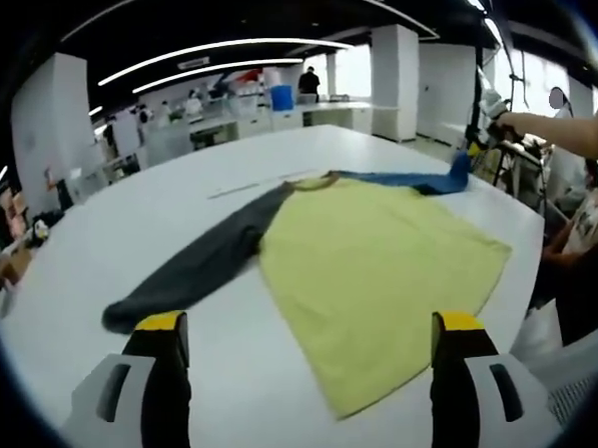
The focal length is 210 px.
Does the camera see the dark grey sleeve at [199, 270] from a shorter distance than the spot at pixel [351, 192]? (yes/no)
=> Yes
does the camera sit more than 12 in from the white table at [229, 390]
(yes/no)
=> No
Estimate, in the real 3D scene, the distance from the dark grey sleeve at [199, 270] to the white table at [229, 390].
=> 17.2 cm
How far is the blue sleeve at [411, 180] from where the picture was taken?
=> 45.8 cm
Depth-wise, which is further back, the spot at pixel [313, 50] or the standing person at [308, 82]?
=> The spot at pixel [313, 50]
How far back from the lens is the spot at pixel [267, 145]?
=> 82.5 cm
